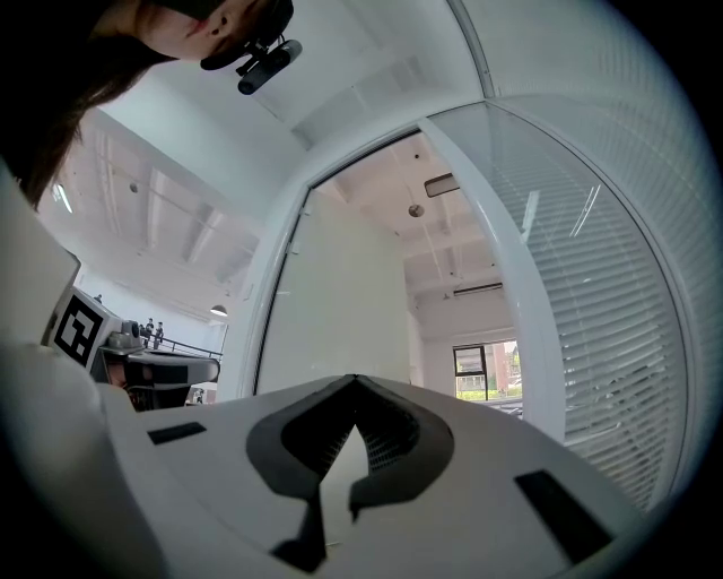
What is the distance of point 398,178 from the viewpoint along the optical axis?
2244mm

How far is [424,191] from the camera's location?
2.390 metres

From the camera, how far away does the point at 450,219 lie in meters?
2.729

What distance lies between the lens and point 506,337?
369.2 cm

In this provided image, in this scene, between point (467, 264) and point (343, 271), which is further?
point (467, 264)

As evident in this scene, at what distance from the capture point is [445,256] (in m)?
3.522

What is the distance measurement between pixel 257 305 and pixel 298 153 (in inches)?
78.60

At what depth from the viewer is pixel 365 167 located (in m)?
2.153

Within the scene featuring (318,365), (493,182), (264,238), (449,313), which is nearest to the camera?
(493,182)

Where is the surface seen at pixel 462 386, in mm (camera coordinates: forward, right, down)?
(4089, 2940, 2779)

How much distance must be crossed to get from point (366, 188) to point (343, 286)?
83.39 inches

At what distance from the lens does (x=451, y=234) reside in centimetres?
297.6

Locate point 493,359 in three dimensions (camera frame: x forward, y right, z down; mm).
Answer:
(3879, 3725, 1949)

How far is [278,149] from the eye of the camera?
1.473 metres

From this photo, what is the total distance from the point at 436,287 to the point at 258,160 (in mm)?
4418

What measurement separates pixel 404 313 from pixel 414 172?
2.151 m

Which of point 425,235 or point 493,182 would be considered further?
point 425,235

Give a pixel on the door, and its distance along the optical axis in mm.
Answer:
[340, 307], 973 mm
